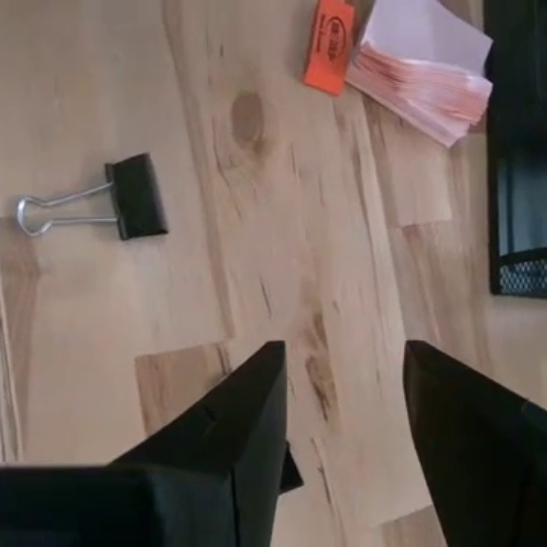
For the small black binder clip versus the small orange slip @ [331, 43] in the camera frame, the vertical direction is down.
The horizontal direction the small orange slip must move in the image to reach the small black binder clip is left.
